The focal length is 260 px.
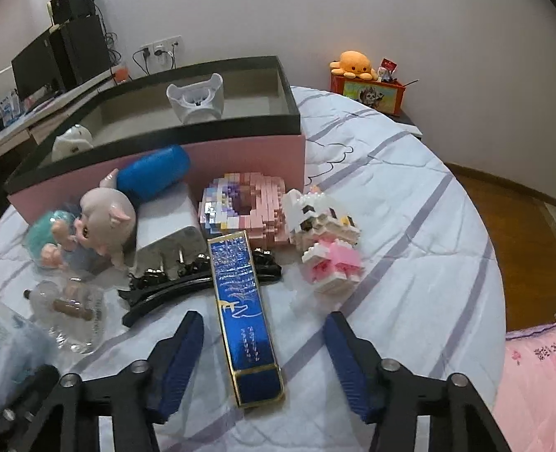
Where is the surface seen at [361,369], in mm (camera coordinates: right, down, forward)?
(29, 47, 72)

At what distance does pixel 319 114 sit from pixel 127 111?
282mm

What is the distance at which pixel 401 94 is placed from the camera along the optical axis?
95.4 cm

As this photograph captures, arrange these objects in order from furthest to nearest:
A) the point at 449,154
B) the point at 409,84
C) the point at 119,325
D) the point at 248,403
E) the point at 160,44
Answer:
the point at 449,154, the point at 409,84, the point at 160,44, the point at 119,325, the point at 248,403

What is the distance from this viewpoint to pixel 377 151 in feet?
0.706

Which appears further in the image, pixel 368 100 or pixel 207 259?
pixel 368 100

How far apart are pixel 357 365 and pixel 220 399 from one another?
6.1 cm

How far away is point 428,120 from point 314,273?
153.6cm

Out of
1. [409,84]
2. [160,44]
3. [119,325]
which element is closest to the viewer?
[119,325]

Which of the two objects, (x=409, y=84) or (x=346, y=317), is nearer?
(x=346, y=317)

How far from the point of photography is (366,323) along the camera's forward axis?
0.112 m

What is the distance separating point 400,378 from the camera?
65 mm

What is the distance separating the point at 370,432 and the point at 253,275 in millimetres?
89

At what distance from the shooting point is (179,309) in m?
0.121

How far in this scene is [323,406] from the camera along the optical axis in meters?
0.087

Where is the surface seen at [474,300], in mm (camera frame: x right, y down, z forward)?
(120, 41, 115)

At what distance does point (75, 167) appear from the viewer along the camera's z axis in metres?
0.142

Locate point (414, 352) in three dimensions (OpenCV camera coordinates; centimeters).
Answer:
(6.7, 5.9, 10.0)

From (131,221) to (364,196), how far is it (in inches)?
6.02

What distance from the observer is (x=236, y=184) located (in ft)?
0.497

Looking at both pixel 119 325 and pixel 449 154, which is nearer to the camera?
pixel 119 325

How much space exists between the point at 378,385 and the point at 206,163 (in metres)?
0.148

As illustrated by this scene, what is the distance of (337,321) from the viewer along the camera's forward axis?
10.0 cm
